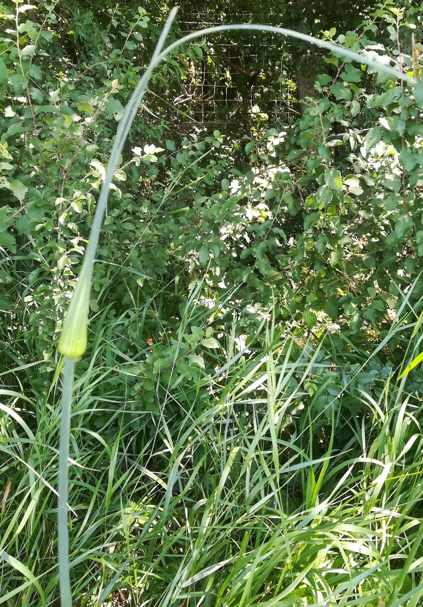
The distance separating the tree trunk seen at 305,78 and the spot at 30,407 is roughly 3.4 meters.
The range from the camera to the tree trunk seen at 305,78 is 4.5 meters.
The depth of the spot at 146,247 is 2.8 meters.
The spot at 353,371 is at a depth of 2.3 meters.
